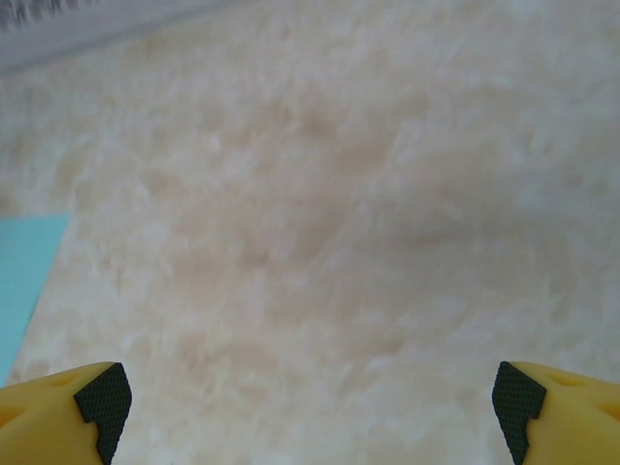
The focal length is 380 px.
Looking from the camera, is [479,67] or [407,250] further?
[479,67]

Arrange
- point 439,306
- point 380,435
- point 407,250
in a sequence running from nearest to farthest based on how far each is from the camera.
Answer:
1. point 380,435
2. point 439,306
3. point 407,250

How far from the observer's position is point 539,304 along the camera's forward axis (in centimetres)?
23.0

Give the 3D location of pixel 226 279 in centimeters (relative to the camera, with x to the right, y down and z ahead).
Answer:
(-6.6, 3.4, 30.0)

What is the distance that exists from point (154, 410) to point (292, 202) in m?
0.19

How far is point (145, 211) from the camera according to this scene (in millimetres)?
357

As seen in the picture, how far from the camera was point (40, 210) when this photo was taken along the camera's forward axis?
0.40 metres

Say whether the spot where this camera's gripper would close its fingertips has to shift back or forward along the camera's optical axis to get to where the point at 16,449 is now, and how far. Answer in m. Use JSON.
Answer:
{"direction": "back", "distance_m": 0.032}

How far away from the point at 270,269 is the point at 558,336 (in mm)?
193

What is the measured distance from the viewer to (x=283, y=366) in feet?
0.85

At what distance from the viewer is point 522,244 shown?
24.8 centimetres

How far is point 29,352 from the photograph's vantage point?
1.069 ft

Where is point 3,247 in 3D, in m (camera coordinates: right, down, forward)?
(-0.321, 0.011, 0.395)

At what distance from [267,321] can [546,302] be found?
0.596ft

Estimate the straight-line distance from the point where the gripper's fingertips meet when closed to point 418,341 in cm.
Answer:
16.6

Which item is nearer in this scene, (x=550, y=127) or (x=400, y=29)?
(x=550, y=127)

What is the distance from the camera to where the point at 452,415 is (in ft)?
0.72

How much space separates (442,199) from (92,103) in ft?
1.40

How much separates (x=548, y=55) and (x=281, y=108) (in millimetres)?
229

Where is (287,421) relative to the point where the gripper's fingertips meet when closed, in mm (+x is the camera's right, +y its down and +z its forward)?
(-15, 83, 149)

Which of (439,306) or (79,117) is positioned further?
(79,117)

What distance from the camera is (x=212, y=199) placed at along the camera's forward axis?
34.0 centimetres

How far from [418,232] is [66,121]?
44.2 centimetres

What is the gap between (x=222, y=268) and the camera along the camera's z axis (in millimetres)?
306

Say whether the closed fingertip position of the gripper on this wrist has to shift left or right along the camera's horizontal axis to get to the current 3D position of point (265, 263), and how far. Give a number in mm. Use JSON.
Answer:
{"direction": "left", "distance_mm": 35}

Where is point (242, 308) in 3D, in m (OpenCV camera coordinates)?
(-0.051, 0.054, 0.286)

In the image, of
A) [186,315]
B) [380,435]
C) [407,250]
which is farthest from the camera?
[186,315]
